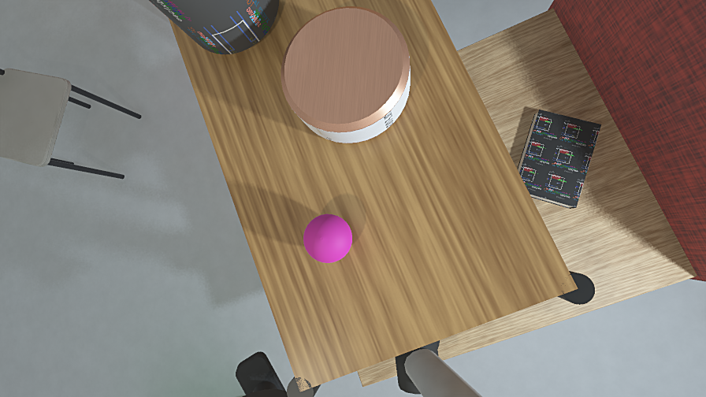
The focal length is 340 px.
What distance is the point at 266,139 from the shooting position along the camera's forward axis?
0.834 ft

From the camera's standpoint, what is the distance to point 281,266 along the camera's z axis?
242 mm

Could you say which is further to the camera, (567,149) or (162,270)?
(162,270)

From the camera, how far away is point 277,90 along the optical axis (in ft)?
0.843

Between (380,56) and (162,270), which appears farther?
(162,270)

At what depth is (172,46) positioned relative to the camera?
2067 millimetres

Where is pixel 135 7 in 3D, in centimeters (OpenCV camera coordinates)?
(-138.8, -122.2, 214.3)

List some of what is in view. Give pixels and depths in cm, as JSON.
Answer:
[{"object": "ball", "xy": [328, 238], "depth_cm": 20.6}, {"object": "book", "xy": [557, 157], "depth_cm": 77.6}, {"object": "can", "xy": [347, 74], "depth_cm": 21.1}]

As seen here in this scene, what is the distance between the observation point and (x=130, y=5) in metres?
2.152

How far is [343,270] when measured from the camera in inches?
9.22

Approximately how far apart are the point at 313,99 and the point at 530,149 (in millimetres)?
727

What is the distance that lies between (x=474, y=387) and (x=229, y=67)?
1.788m

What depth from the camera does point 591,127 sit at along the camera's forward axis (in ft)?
2.529

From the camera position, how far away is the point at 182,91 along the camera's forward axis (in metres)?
2.022

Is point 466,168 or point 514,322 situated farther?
point 514,322

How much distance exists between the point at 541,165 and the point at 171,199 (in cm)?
191.1

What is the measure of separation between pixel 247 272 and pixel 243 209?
5.595 feet

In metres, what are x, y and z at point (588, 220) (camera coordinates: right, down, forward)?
(0.550, 0.052, 0.781)
